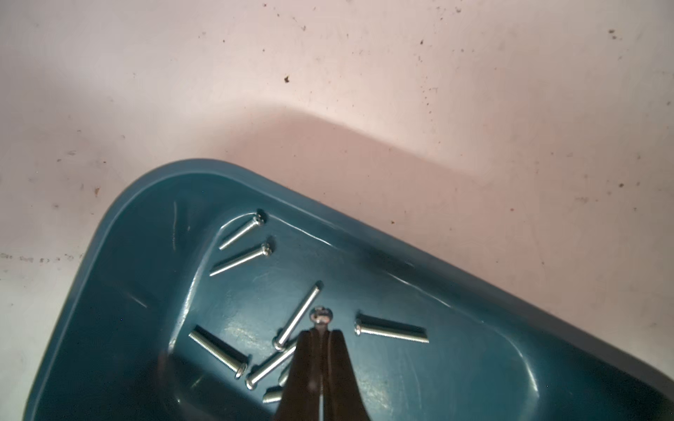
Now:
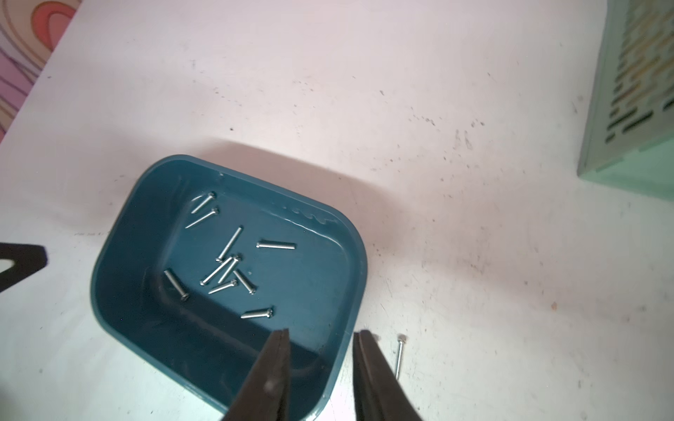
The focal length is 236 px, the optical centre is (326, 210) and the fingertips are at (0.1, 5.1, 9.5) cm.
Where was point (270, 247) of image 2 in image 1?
[381, 334]
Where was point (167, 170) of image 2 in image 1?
[168, 190]
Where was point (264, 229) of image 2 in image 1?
[364, 294]
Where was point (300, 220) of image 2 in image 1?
[433, 288]
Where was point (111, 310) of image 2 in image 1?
out of view
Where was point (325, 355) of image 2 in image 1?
out of view
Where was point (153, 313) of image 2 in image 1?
out of view
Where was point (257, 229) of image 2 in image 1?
[351, 293]
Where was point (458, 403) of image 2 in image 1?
out of view
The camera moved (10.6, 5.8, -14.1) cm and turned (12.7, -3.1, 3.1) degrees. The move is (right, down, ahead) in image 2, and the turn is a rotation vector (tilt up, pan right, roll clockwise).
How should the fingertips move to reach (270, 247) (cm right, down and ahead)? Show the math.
Match in image 1: (381, 334)
Lens distortion: small
With the camera's turn undone = (381, 334) rotated by (-12.7, 3.1, -3.1) degrees = (414, 410)
Shift in y = 410 - 247 = 163 px
Pixels from centre = 410 - 210 = 200 px
Depth = (focal length · move down - pixels from centre · move ahead) / shift = (236 · 5.8 - 200 · (-14.1)) / 163 = (1368.8 - (-2820)) / 163 = 4188.8 / 163 = 25.7 cm
Right of the camera ≈ -6.1 cm
Down from the camera ≈ 3.7 cm
From the fingertips = (right, down, depth) - fingertips = (-6.1, 3.7, 25.7) - (0.1, 5.1, 9.5) = (-6.2, -1.4, 16.2) cm
Between the fingers? no
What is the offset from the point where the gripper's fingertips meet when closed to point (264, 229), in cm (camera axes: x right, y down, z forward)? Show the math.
Match in image 1: (364, 294)
Lens distortion: small
With the camera's turn undone = (364, 294) rotated by (-12.7, 3.1, -3.1) degrees = (389, 358)
Shift in y = 358 - 229 = 129 px
Pixels from centre = 358 - 210 = 148 px
Depth = (focal length · move down - pixels from centre · move ahead) / shift = (236 · 5.8 - 148 · (-14.1)) / 129 = (1368.8 - (-2086.8)) / 129 = 3455.6 / 129 = 26.8 cm
Right of the camera ≈ -7.0 cm
Down from the camera ≈ 2.0 cm
From the fingertips = (right, down, depth) - fingertips = (-7.0, 2.0, 26.8) - (0.1, 5.1, 9.5) = (-7.1, -3.1, 17.3) cm
Between the fingers? no
